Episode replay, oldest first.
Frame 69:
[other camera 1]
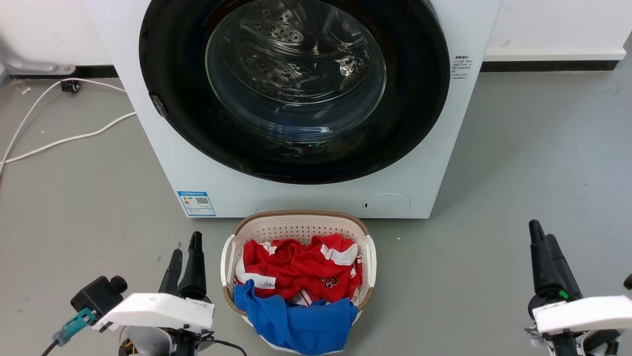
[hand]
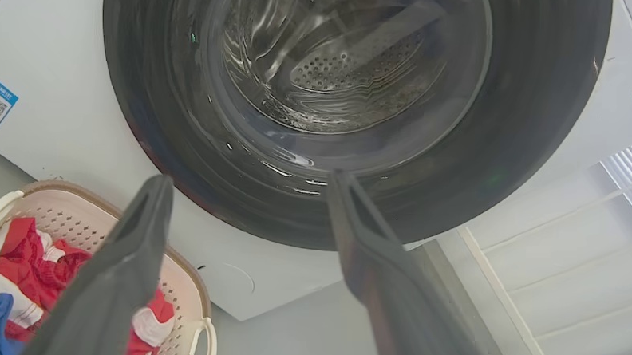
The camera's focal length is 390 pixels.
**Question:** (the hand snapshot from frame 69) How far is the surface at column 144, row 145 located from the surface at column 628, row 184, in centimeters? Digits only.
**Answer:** 182.4

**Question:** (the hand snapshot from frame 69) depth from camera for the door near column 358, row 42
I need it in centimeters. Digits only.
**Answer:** 46.3

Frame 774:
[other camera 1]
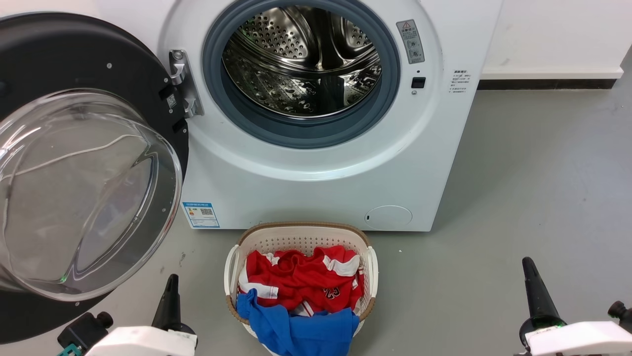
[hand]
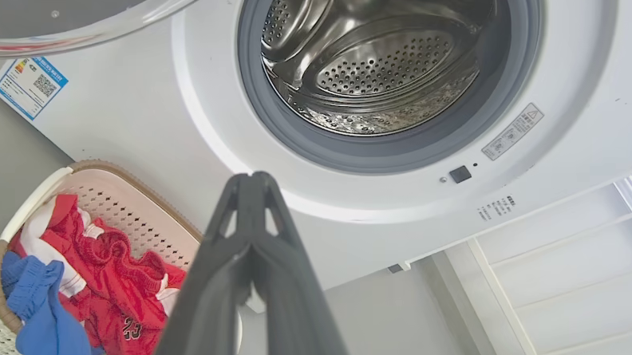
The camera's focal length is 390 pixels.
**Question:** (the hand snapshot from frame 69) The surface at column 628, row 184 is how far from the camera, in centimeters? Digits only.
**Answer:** 162.0

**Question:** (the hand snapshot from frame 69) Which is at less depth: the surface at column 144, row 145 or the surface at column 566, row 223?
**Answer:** surface at column 144, row 145

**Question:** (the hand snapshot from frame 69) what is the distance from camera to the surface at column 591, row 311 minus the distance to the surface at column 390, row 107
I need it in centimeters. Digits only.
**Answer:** 121.2

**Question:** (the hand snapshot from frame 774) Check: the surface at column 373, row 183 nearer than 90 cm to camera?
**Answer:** Yes

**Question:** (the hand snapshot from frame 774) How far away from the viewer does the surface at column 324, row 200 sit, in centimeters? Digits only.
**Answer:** 60.6

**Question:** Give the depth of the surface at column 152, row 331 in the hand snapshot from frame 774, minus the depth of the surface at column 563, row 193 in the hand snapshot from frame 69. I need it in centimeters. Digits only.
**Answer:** -121.2

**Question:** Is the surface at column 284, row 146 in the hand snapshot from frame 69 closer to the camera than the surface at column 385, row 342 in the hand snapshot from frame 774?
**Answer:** Yes

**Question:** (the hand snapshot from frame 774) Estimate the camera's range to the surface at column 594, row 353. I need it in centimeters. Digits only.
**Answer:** 171.3

